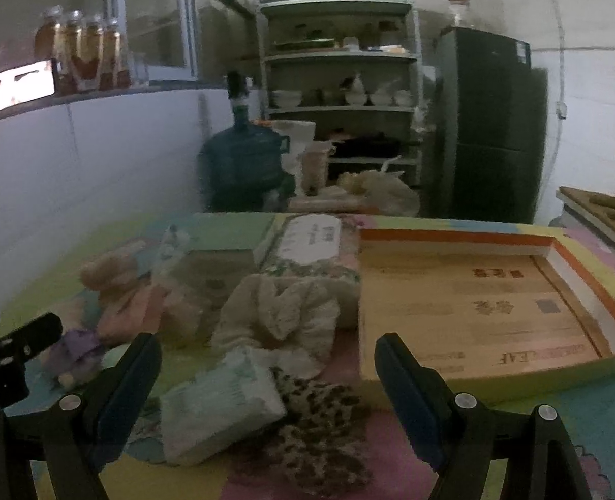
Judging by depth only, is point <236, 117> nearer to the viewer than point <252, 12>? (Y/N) Y.
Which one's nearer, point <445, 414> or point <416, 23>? point <445, 414>
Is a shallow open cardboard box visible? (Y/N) Y.
